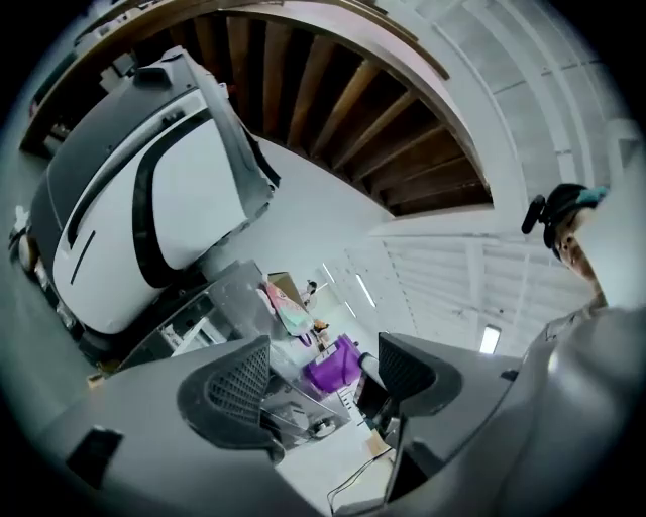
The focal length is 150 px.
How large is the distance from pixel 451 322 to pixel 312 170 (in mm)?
3061

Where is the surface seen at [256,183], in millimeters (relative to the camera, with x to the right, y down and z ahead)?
(-195, -232, 413)

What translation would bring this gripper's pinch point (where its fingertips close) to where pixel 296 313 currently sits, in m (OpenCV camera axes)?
(-0.104, 0.150, 0.445)

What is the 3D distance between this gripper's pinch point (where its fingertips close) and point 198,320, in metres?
0.248

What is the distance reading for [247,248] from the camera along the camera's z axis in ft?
4.699

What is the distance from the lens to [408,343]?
0.206 ft

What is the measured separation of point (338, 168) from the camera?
152.5cm

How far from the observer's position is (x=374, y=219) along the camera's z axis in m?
1.870

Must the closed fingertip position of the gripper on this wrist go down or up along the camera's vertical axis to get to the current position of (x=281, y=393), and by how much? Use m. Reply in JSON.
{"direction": "down", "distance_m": 0.229}

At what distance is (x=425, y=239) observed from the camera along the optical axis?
4.993 ft

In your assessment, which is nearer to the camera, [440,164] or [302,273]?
[440,164]

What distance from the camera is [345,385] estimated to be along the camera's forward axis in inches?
16.39

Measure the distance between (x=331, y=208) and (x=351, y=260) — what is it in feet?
8.963

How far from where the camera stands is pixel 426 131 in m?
0.672

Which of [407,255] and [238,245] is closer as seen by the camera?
[238,245]

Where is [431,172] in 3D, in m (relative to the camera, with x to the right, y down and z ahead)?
(0.955, -0.764, 1.053)

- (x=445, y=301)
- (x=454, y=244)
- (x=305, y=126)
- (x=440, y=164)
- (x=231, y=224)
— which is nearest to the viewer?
(x=231, y=224)

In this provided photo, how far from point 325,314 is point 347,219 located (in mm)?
5680

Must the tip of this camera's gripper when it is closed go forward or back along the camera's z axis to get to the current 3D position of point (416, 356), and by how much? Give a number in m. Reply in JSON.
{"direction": "back", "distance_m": 0.059}

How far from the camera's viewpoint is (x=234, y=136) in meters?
0.300

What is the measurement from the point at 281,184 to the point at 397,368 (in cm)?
165.5

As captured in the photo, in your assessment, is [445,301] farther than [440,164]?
Yes

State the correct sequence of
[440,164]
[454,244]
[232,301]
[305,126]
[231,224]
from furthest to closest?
1. [454,244]
2. [305,126]
3. [440,164]
4. [231,224]
5. [232,301]

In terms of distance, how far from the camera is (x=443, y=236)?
128.2 cm

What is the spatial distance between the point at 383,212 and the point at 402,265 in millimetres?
1132

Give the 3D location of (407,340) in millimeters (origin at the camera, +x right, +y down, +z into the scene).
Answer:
(43, 41, 66)

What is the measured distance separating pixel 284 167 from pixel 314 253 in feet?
3.229
